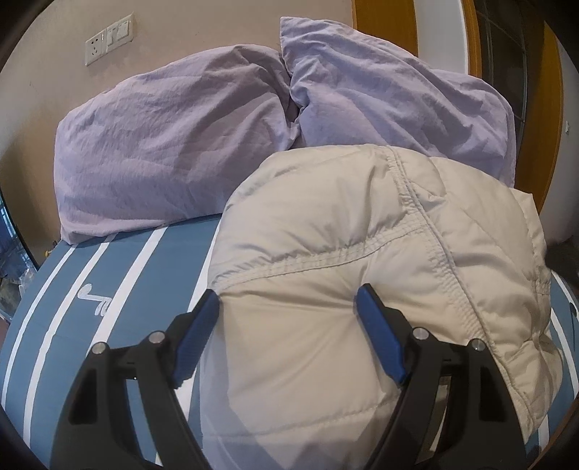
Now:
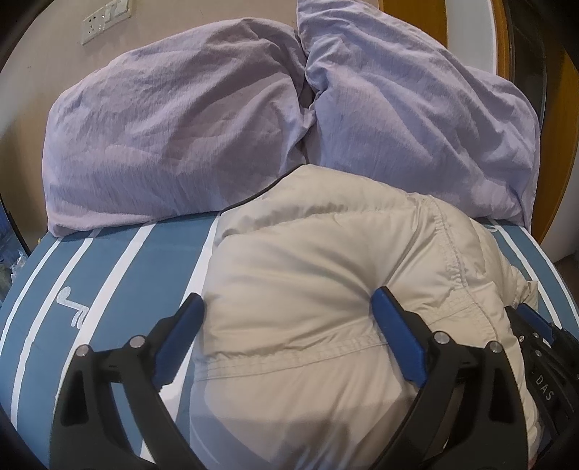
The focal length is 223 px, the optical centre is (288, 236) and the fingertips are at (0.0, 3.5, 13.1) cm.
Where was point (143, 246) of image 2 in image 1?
[157, 246]
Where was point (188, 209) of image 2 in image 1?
[196, 213]
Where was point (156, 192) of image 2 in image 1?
[168, 198]
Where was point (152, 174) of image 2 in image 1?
[166, 182]
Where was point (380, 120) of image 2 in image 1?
[353, 129]
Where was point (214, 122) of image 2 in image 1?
[217, 137]
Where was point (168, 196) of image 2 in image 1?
[179, 202]
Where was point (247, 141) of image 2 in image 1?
[245, 152]
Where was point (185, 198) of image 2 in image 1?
[193, 203]
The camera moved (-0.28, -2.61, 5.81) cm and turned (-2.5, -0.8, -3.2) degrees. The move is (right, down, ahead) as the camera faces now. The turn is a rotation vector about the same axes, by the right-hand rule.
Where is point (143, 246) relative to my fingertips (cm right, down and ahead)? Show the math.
Same point in image 1: (157, 246)
Lens distortion: too large to triangulate
Depth by eye ~ 27.3 cm
Right of the camera ~ -21.1 cm
Down from the camera ~ 1.5 cm
From the fingertips = (right, down, depth) - fingertips = (-21.1, 1.5, 27.3) - (0.0, 3.5, 13.1) = (-21.1, -2.0, 14.2) cm
Is that point where the fingertips would close? no
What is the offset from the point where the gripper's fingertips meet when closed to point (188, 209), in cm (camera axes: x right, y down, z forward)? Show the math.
Same point in image 1: (196, 213)
Lens distortion: too large to triangulate
Depth by eye ~ 31.3 cm
Right of the camera ~ -15.2 cm
Down from the camera ~ -4.1 cm
From the fingertips = (right, down, depth) - fingertips = (-15.2, -4.1, 31.3) - (0.0, 3.5, 13.1) = (-15.2, -7.6, 18.2) cm
Is that point where the fingertips would close? no
